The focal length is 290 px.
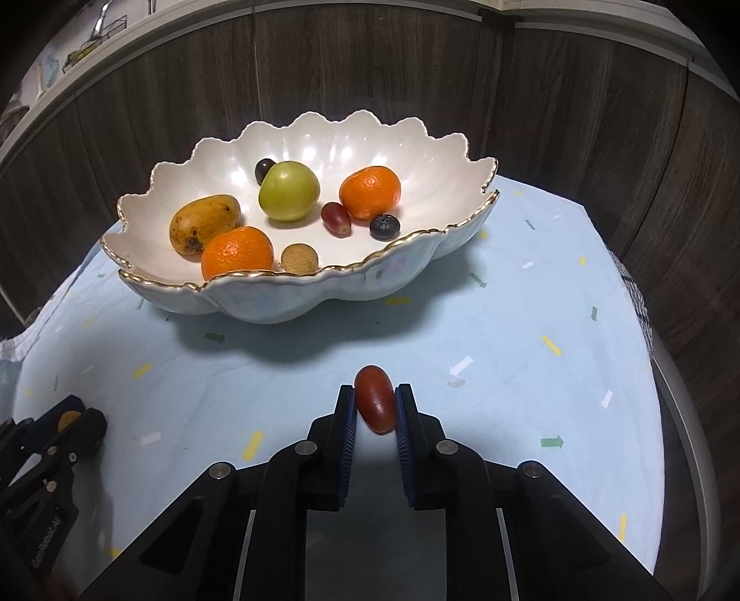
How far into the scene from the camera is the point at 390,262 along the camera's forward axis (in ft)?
0.34

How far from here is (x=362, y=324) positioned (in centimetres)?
15.8

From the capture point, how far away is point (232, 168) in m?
0.24

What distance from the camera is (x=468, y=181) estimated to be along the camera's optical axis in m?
0.17

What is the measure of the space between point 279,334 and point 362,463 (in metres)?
0.08

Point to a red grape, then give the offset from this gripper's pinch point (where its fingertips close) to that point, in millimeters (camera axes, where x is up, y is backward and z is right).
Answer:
(376, 406), offset (1, 17, 0)

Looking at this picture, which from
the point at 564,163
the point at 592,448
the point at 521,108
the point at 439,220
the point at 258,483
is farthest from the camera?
the point at 521,108

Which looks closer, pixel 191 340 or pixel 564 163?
pixel 191 340

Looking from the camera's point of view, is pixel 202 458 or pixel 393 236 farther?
pixel 393 236

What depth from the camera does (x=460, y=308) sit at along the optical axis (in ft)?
0.54

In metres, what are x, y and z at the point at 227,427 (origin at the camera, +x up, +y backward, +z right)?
(-0.052, -0.116, -0.070)

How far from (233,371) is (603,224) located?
1.397 feet

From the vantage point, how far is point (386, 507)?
9.7cm

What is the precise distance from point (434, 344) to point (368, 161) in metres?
0.20

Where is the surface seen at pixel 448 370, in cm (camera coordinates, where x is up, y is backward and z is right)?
(-2.6, -13.9, 3.8)

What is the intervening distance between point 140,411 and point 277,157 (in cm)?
27.1

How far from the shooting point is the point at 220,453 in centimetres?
10.7

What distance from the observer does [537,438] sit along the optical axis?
0.11 meters
